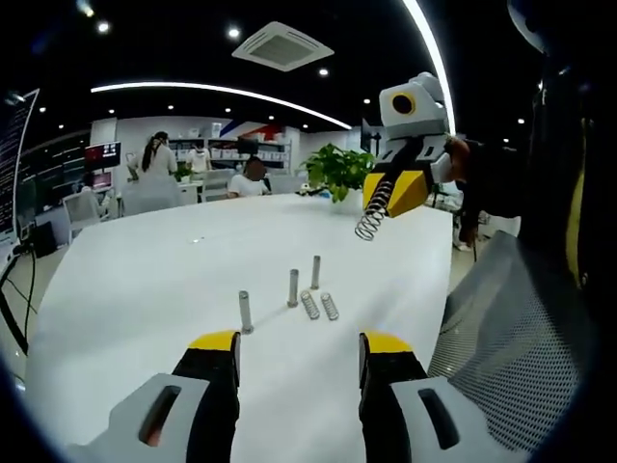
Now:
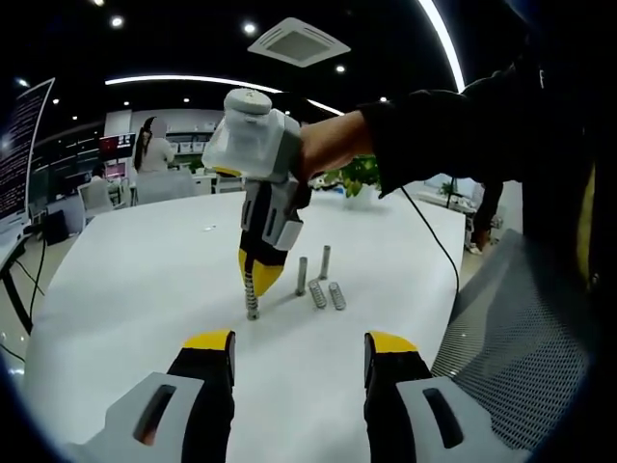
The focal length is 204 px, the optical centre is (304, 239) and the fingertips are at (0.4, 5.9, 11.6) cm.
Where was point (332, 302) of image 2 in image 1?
[325, 313]
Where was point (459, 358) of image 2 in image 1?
[452, 363]
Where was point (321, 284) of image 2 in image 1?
[313, 294]
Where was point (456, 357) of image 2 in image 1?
[449, 362]
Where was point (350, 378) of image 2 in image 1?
[346, 387]
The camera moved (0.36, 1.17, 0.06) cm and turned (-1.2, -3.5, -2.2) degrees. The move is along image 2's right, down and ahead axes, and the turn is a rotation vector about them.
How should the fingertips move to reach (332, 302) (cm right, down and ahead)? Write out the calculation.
In image 1: (325, 313)
Lens distortion: small
With the camera's turn undone = (325, 313) rotated by (1.2, 3.5, 2.2) degrees = (335, 310)
Shift in y = 310 - 302 = 8 px, too small to triangulate
Depth by eye ~ 28.6 cm
Right of the camera ~ 4.0 cm
Down from the camera ~ 9.2 cm
Offset = (right, down, depth) - fingertips = (4.0, 9.2, 28.6) - (0.4, 5.9, 11.6) = (3.6, 3.3, 17.0) cm
Between the fingers? no
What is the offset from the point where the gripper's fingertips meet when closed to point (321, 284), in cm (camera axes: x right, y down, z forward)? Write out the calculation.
In image 1: (313, 294)
Lens distortion: small
With the camera's turn undone = (313, 294) rotated by (1.2, 3.5, 2.2) degrees = (323, 290)
Shift in y = 290 - 284 = 6 px, too small to triangulate
Depth by eye ~ 33.1 cm
Right of the camera = (x - centre x) * depth / focal length = (321 - 304) * 33.1 / 204 = 2.8 cm
Down from the camera = (y - centre y) * depth / focal length = (284 - 239) * 33.1 / 204 = 7.3 cm
Offset = (right, down, depth) - fingertips = (2.8, 7.3, 33.1) - (0.4, 5.9, 11.6) = (2.4, 1.4, 21.5) cm
Between the fingers? no
